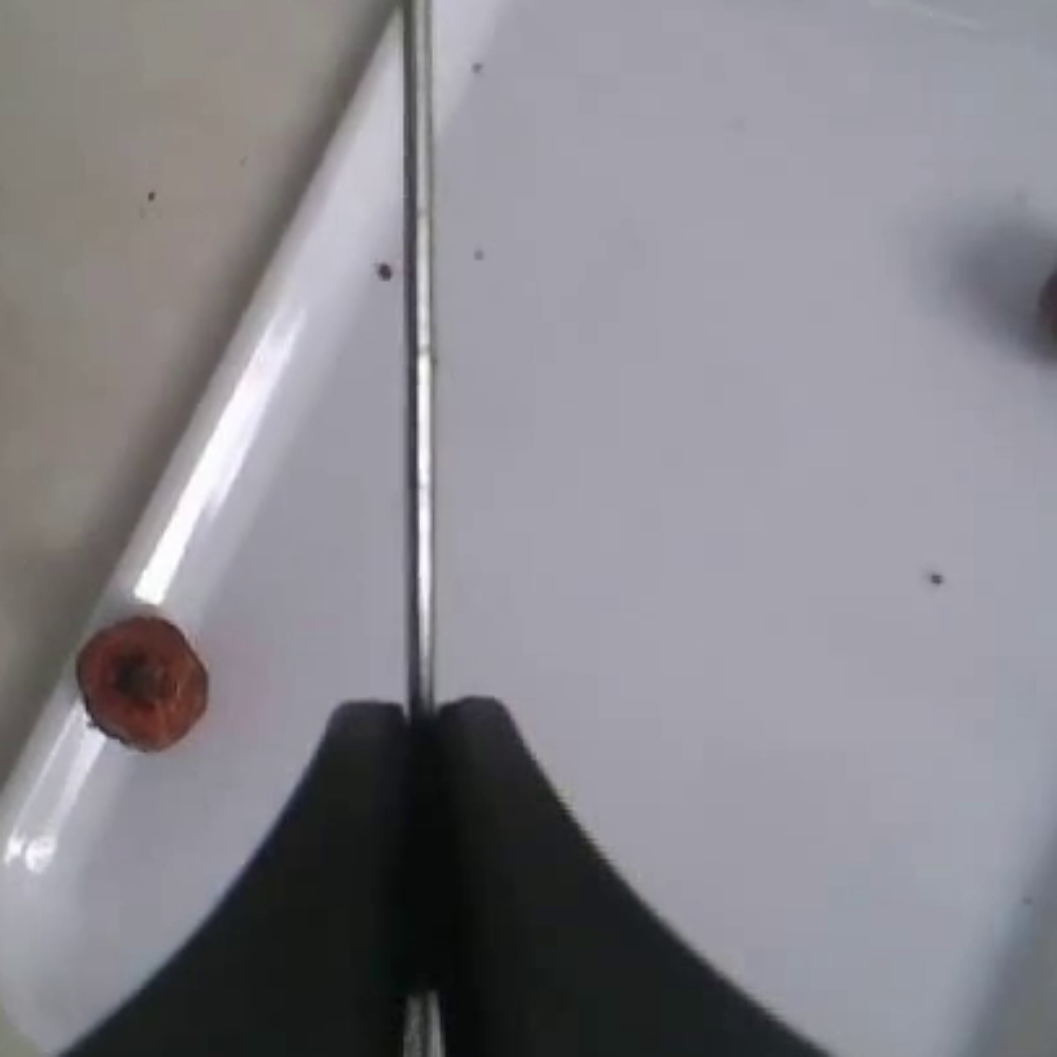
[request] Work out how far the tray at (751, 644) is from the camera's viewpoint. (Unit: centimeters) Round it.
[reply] 23
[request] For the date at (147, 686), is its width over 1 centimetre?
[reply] yes
